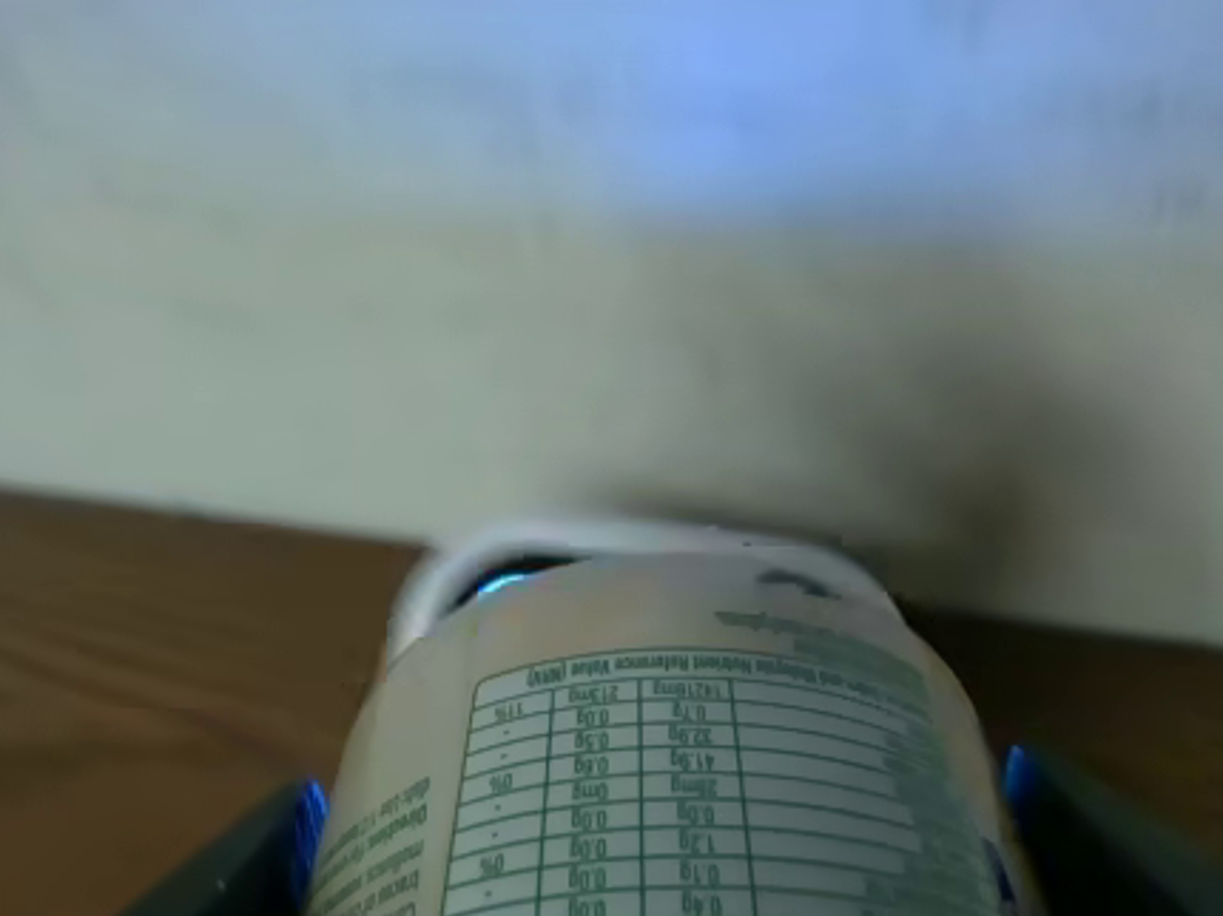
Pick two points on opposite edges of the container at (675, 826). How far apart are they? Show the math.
Real size ~ 6.1 cm
Edges: (339, 770), (991, 770)
Size in the image = 991 - 339 = 652 px
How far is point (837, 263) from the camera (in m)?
0.148
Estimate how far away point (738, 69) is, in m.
0.127
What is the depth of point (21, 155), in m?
0.166
